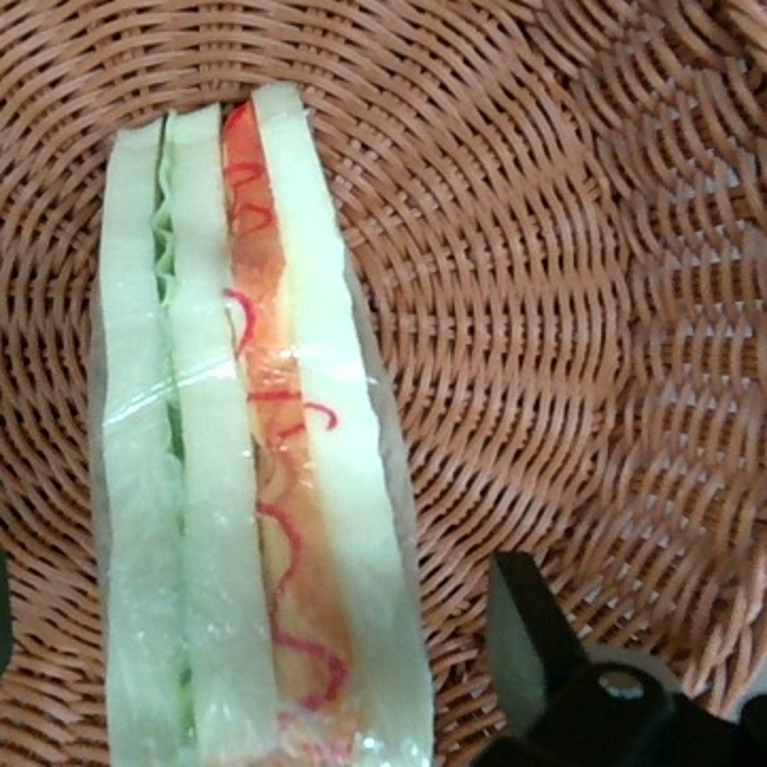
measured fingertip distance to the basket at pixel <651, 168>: 5 in
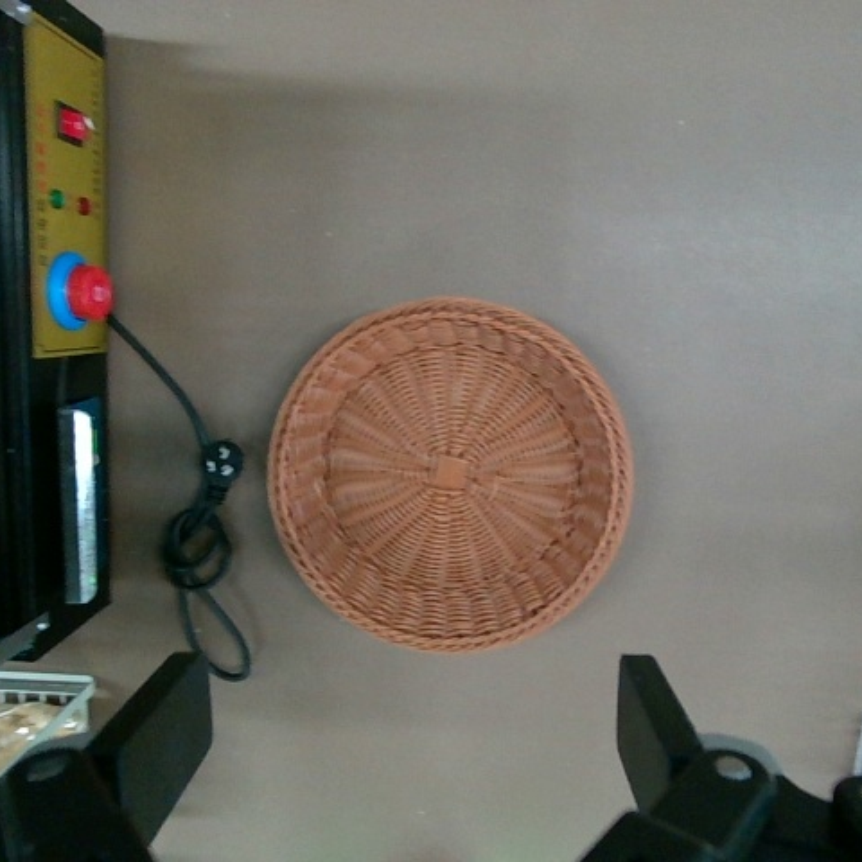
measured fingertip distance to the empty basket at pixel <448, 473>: 17 in
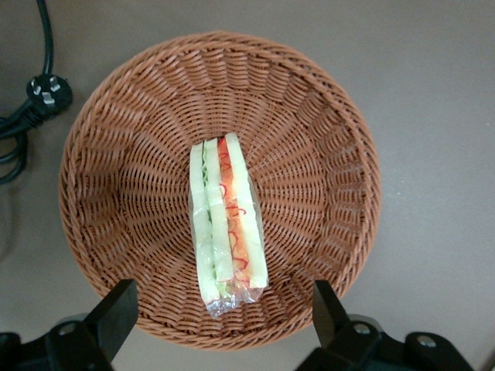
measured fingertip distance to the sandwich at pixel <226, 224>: 3 in
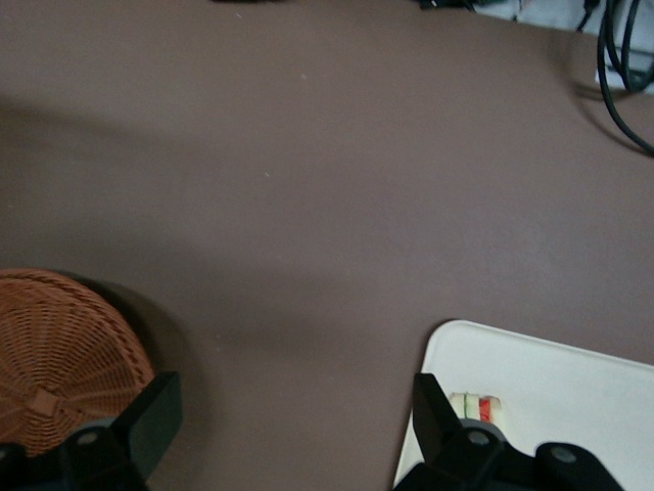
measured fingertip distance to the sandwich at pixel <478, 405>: 12 in
